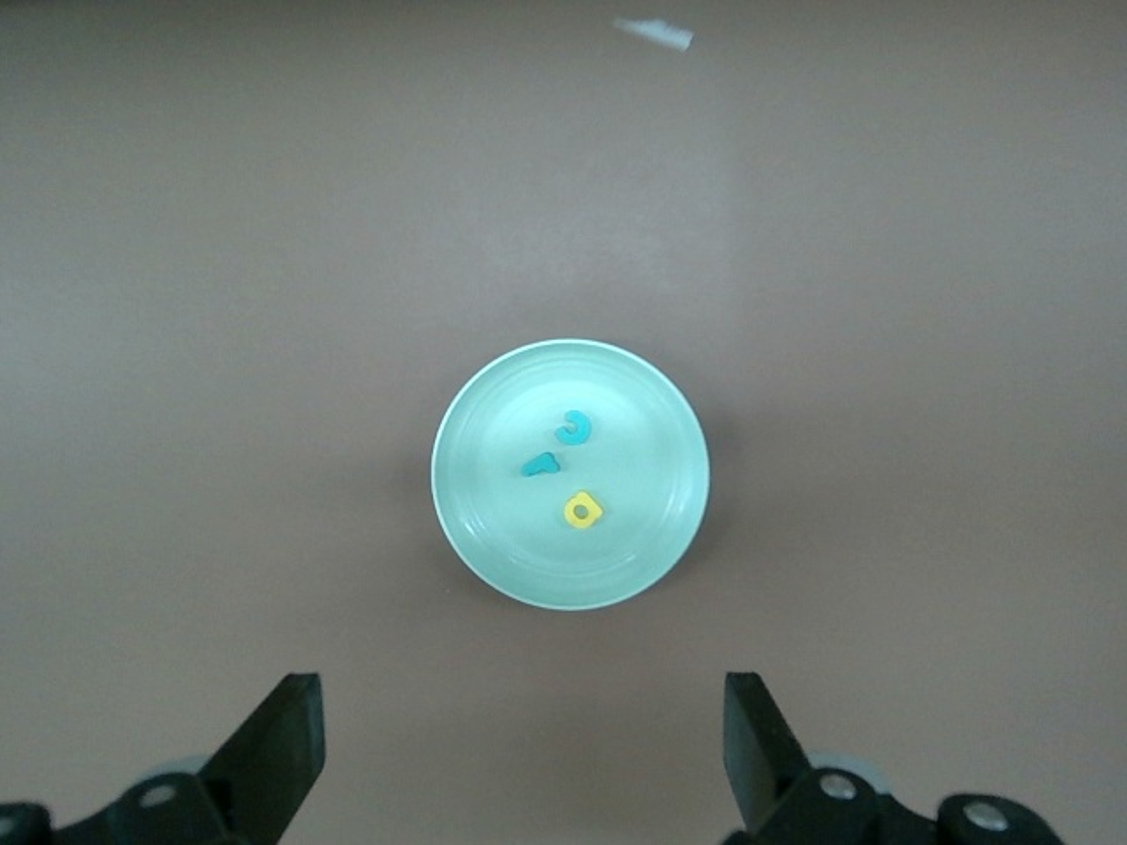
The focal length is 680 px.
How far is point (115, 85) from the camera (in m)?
0.480
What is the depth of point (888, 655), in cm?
53.1
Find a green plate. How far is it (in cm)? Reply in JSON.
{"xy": [566, 421], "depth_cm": 50.1}
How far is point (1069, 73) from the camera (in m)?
0.470
